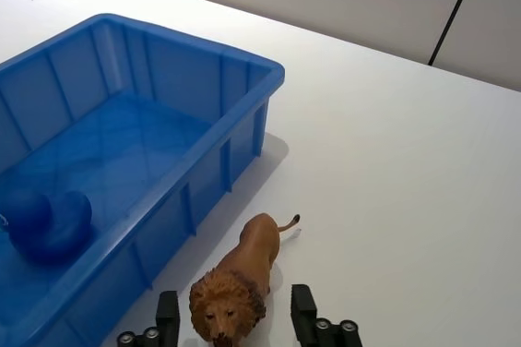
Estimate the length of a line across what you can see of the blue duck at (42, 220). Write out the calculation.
True size ≈ 4.1 cm
Edge pixels: (42, 261), (43, 195)
Apparent size = √((43 − 42)² + (261 − 195)²) = 66 px
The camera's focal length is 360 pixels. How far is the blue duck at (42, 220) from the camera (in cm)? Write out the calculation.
Distance = focal length × true size / apparent size = 360 × 4.1 / 66 = 22.4 cm
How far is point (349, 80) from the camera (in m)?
0.39
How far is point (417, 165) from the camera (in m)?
0.30
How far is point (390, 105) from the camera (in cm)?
35.7
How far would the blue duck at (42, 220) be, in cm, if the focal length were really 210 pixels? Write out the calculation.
Distance = focal length × true size / apparent size = 210 × 4.1 / 66 = 13.0 cm
